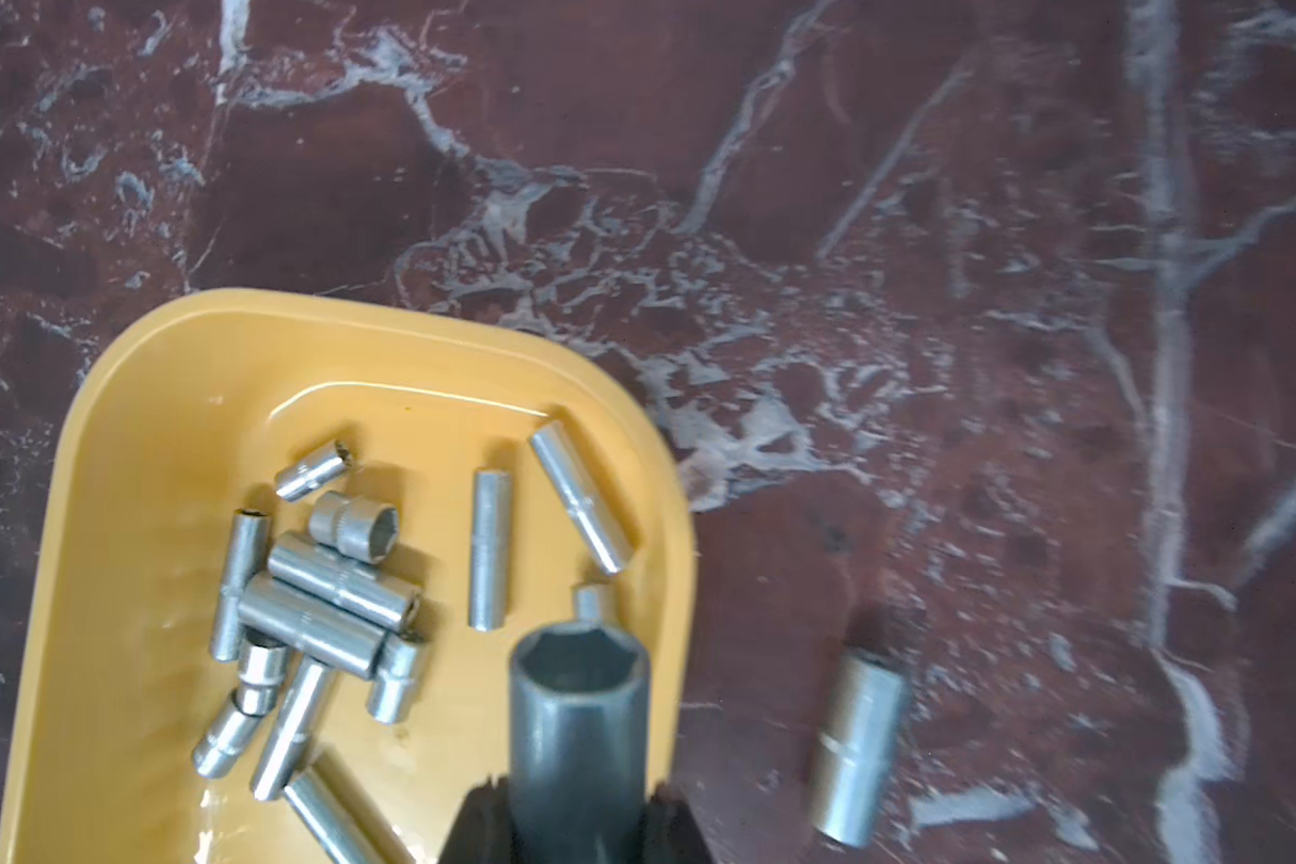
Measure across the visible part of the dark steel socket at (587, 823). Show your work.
Actual span: about 1.4 cm
Edges: (515, 823), (639, 824)
Span in the image = sqrt((639 - 515)^2 + (824 - 823)^2) = 124 px
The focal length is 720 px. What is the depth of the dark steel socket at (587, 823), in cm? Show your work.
Distance = focal length * actual span / span in the image = 720 * 1.4 / 124 = 8.1 cm
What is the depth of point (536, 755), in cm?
7.8
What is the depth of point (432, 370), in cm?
22.7
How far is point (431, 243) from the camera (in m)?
0.240
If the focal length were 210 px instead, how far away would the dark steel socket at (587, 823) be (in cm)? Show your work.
Distance = focal length * actual span / span in the image = 210 * 1.4 / 124 = 2.4 cm
